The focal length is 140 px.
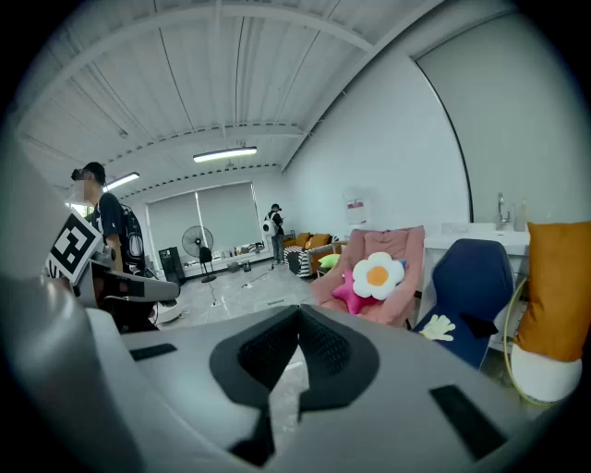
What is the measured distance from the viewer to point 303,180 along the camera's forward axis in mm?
3190

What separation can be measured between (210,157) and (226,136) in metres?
0.50

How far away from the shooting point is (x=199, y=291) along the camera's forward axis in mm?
2499

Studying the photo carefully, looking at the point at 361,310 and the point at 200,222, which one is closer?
the point at 361,310

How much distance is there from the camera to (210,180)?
3.55 metres

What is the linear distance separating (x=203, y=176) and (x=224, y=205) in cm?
108.6

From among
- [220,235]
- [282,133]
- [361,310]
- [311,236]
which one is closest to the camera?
[361,310]

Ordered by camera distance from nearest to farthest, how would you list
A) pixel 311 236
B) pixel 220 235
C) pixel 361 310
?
pixel 361 310 < pixel 311 236 < pixel 220 235

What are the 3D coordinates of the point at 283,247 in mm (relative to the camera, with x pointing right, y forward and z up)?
(-420, 3604, -251)

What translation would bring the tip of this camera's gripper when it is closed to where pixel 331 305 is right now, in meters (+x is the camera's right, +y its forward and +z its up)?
(0.226, 0.760, -0.400)

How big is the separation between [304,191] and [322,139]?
1326 millimetres

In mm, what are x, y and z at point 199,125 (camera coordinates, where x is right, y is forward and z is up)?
(-1610, 1607, 1825)

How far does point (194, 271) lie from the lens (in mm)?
3465

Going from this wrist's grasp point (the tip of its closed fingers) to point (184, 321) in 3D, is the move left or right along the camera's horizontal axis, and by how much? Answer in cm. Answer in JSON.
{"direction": "left", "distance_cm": 160.2}

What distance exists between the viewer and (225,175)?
12.148 feet

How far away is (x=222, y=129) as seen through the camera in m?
1.85

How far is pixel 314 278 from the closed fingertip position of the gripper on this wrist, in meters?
2.40

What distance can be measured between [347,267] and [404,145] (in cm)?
131.7

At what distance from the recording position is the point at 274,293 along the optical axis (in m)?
2.09

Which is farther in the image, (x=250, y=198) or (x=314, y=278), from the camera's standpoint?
(x=250, y=198)

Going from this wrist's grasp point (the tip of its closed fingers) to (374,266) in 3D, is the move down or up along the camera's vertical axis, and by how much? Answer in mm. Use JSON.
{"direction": "down", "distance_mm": 135}

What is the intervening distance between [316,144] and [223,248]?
371.2 centimetres

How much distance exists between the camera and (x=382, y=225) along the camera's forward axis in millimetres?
1535

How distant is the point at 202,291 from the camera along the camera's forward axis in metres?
2.48

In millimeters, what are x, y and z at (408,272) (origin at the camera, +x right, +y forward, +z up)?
(662, 705, -209)

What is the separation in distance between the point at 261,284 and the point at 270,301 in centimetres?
123.1

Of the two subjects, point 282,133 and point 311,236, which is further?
point 311,236
